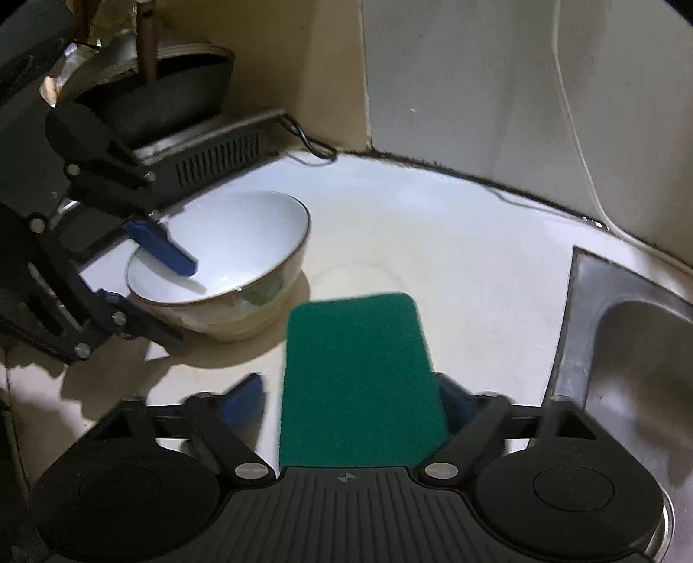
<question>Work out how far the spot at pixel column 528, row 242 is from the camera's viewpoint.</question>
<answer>~257 millimetres</answer>
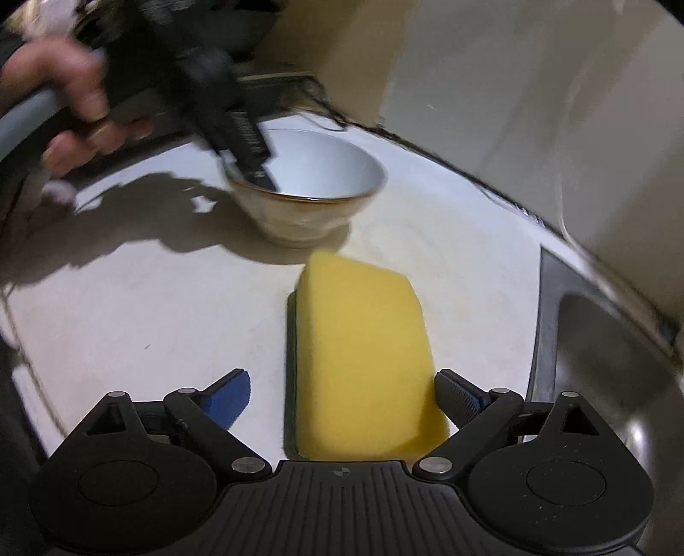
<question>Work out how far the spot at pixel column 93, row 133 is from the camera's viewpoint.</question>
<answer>~125 millimetres</answer>
